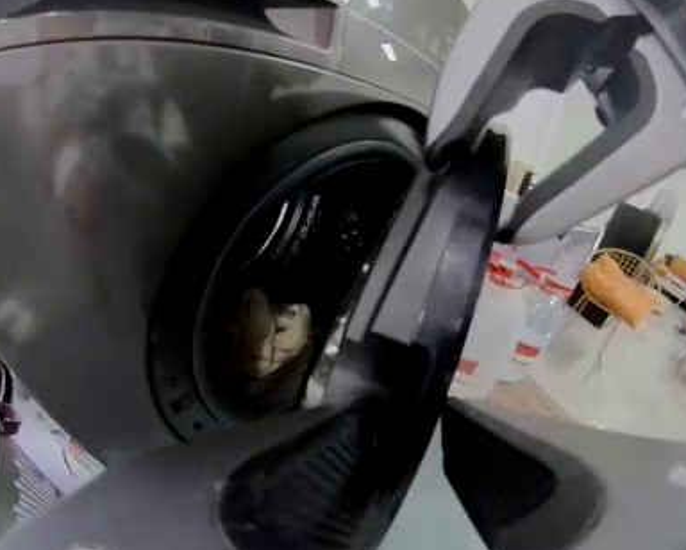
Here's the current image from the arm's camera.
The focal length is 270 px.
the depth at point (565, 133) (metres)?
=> about 1.242 metres
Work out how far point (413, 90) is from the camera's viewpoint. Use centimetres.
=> about 21.1 centimetres
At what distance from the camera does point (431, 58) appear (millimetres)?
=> about 201 millimetres
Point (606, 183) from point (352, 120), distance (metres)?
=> about 0.171 metres
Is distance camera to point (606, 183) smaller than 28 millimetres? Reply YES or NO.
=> NO
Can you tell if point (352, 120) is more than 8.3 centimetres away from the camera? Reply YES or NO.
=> YES
